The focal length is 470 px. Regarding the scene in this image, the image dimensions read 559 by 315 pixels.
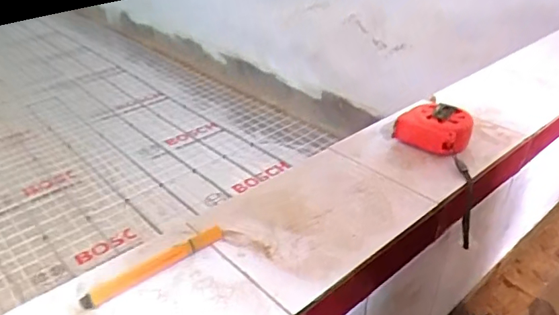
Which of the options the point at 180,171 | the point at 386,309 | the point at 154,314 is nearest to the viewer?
the point at 154,314

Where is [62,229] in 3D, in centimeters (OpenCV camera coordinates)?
(-82.9, 27.6, 180.7)

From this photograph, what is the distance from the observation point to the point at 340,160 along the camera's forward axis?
0.55m

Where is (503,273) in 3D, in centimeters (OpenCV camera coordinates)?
(40.8, 21.1, 86.1)

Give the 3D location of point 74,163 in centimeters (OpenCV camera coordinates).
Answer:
(-98.3, 2.7, 227.6)

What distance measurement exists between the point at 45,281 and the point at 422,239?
1.41 metres

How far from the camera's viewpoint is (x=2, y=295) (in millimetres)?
1497

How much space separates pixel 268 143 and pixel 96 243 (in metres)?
1.23

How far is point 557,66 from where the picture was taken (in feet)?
2.69

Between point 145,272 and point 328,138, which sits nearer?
point 145,272

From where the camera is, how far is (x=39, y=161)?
88.78 inches

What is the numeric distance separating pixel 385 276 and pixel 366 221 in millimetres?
59

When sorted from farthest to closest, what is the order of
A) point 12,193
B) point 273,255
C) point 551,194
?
1. point 12,193
2. point 551,194
3. point 273,255

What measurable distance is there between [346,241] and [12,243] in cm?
166.6

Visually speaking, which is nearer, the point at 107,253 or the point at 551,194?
the point at 551,194

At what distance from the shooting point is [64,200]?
1.99m

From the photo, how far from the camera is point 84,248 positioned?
1727 millimetres

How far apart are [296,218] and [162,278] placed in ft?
0.46

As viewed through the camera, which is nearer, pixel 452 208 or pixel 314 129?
pixel 452 208

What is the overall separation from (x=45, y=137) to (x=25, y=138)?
0.11m

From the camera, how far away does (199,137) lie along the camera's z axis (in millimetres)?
2788

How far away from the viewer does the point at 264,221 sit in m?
0.45

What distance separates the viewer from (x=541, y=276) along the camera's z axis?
0.84 metres
